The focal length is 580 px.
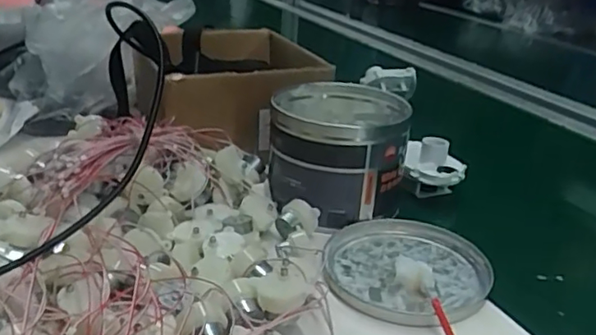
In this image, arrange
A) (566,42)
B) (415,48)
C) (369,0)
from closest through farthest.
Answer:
(415,48) < (566,42) < (369,0)

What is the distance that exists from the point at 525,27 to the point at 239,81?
4.190 feet

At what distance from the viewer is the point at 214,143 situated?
1.800 feet

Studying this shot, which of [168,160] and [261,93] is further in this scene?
[261,93]

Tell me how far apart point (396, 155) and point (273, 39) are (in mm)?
306

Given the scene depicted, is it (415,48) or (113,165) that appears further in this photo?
(415,48)

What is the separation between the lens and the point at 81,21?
2.122ft

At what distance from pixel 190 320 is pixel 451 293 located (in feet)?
0.657

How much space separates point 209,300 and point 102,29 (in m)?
0.404

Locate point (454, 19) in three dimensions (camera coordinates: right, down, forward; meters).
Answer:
(0.492, -0.466, 1.824)

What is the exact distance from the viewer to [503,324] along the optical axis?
0.415 meters

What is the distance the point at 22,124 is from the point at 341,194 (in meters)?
0.379

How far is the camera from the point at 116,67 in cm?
63.9

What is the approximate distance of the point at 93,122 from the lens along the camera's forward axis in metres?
0.547

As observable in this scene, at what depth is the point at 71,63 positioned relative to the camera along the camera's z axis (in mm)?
655

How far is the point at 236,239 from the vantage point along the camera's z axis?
0.446 meters

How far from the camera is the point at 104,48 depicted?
0.661 m

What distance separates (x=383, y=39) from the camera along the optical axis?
1.356 meters

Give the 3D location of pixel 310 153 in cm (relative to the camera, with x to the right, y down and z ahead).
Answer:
(1.1, -1.1, 49.2)

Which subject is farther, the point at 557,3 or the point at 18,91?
the point at 557,3

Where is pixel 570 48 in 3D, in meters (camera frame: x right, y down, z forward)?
(0.717, -0.312, 1.523)

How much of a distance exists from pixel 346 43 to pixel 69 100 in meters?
0.867

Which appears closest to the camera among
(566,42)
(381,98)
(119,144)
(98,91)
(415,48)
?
(119,144)
